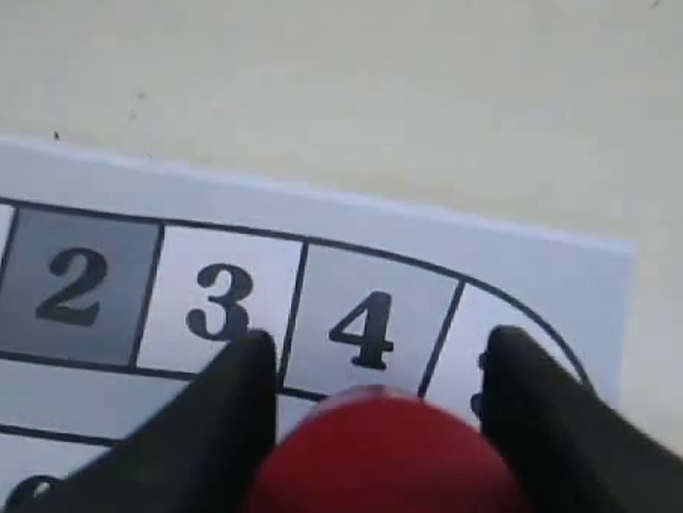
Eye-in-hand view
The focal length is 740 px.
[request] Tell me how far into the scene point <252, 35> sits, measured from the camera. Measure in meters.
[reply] I'd estimate 0.247 metres.
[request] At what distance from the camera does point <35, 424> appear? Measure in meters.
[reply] That's 0.231 metres.
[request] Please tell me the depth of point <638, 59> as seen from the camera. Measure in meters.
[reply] Around 0.245 metres.
